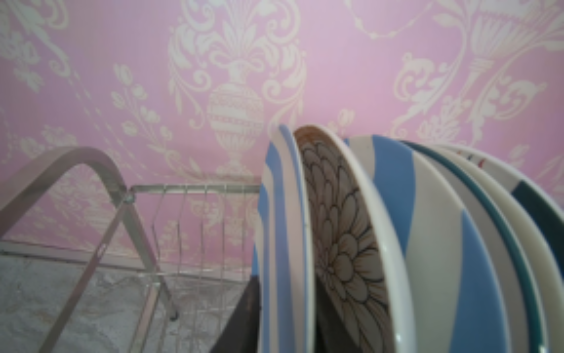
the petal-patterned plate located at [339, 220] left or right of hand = right
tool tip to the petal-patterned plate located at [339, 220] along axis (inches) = 1.4
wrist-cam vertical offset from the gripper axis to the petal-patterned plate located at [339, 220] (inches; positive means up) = 0.3
